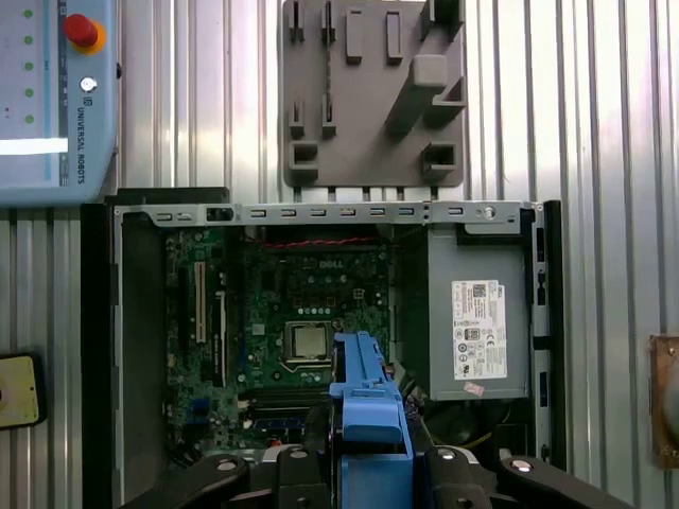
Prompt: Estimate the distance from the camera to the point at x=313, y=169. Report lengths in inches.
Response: It's roughly 17 inches from the lens.

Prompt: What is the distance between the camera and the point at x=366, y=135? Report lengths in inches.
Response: The point at x=366, y=135 sits about 19 inches away.

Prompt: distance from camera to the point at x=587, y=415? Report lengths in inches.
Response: The point at x=587, y=415 sits about 19 inches away.

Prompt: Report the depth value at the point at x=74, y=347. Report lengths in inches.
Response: It's 18 inches away.

